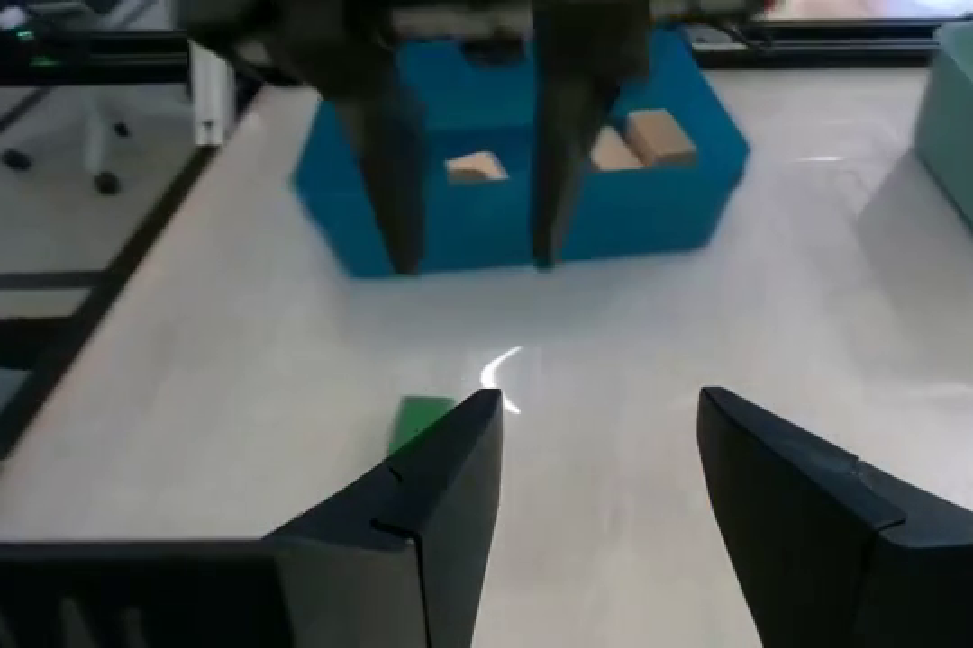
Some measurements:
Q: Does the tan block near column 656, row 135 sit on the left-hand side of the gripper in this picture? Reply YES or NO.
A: NO
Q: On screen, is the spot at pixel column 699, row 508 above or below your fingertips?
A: below
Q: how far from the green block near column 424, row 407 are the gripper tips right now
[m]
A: 0.184m
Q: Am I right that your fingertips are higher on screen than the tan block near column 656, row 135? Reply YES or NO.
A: NO
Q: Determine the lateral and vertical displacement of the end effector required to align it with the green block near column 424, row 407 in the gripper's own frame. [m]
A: left 0.075m, then down 0.081m
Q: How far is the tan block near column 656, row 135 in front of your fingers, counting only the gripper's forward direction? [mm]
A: 327mm
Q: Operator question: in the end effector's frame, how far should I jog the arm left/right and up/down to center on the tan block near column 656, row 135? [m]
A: right 0.055m, then up 0.031m
